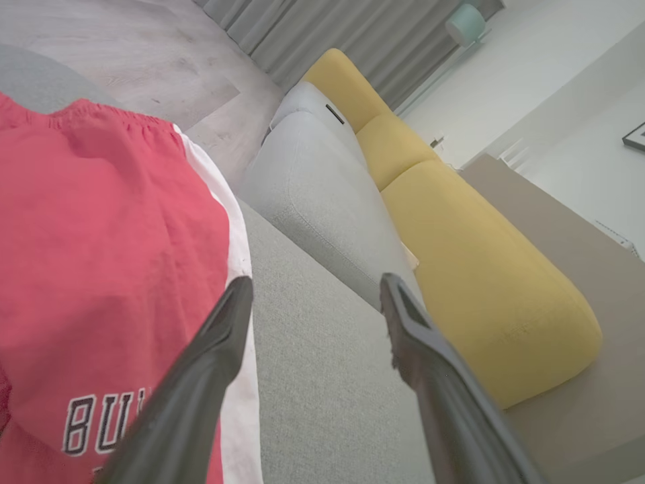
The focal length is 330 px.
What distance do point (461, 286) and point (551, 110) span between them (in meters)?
1.46

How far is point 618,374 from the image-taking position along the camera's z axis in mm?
813

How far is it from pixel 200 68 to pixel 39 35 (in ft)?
3.38

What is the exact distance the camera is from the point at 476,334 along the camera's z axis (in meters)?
0.83

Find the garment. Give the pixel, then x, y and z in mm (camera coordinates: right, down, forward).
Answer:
(52, 255), at (-107, 5, 125)

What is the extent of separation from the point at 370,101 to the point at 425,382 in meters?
2.94

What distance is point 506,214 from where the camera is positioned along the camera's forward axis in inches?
58.17

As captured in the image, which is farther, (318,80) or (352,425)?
(318,80)

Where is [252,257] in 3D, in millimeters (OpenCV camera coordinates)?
(-75, 16, 351)

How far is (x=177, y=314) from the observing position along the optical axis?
16.3cm

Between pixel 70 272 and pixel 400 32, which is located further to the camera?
pixel 400 32

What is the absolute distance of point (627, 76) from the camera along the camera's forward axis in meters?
1.72

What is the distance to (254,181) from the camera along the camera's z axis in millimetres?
884

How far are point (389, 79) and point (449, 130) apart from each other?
1.47m

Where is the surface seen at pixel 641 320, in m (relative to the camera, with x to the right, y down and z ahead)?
(0.855, 0.211, 0.855)

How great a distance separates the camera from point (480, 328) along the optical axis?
83.2 centimetres

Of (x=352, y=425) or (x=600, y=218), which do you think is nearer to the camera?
(x=352, y=425)

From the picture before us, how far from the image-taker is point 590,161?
5.436ft
